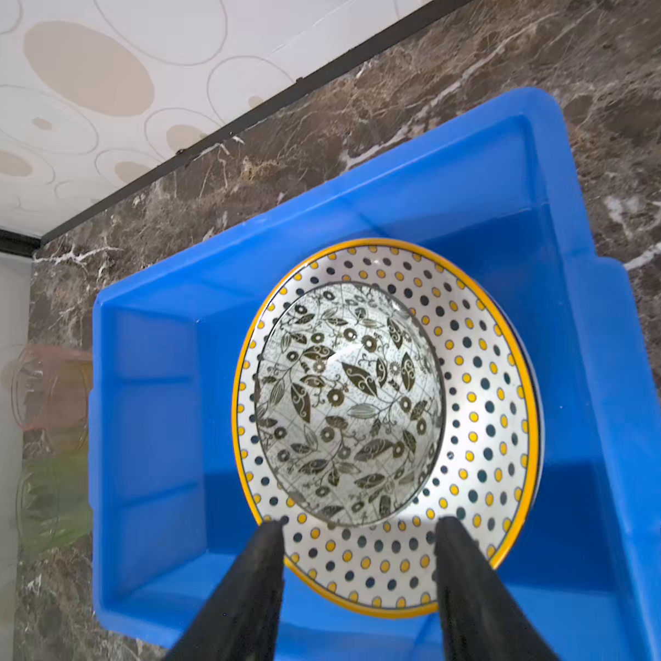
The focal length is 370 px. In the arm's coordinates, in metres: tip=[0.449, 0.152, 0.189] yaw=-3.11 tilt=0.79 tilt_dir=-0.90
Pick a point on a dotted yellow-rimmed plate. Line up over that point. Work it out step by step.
Dotted yellow-rimmed plate: pixel (472, 401)
Going straight down, the gripper lands at: (479, 453)
Error right in the picture ≈ -0.003 m
Error up in the picture ≈ 0.027 m
Picture right, in the arm's axes = (cos(yaw), sin(yaw)) = (cos(-3.11), sin(-3.11)) = (-1.000, -0.032)
Picture up, in the arm's axes = (-sin(yaw), cos(yaw)) = (0.032, -1.000)
Move = error right × picture right + error up × picture up = -0.003 × (-1.000, -0.032) + 0.027 × (0.032, -1.000) = (0.004, -0.027) m
New position = tip + move = (0.449, 0.152) + (0.004, -0.027) = (0.453, 0.125) m
Length of the move = √(0.004² + (-0.027)²) = 0.027 m
Lined up already (within 0.02 m)? 0.027 ≥ 0.02, so no
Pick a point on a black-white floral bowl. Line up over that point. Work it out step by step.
Black-white floral bowl: pixel (347, 401)
Going straight down, the gripper lands at: (479, 453)
Error right in the picture ≈ -0.078 m
Error up in the picture ≈ 0.026 m
Picture right, in the arm's axes = (cos(yaw), sin(yaw)) = (cos(-3.11), sin(-3.11)) = (-1.000, -0.032)
Picture up, in the arm's axes = (-sin(yaw), cos(yaw)) = (0.032, -1.000)
Move = error right × picture right + error up × picture up = -0.078 × (-1.000, -0.032) + 0.026 × (0.032, -1.000) = (0.079, -0.024) m
New position = tip + move = (0.449, 0.152) + (0.079, -0.024) = (0.528, 0.128) m
Length of the move = √(0.079² + (-0.024)²) = 0.083 m
Lined up already (within 0.02 m)? 0.083 ≥ 0.02, so no
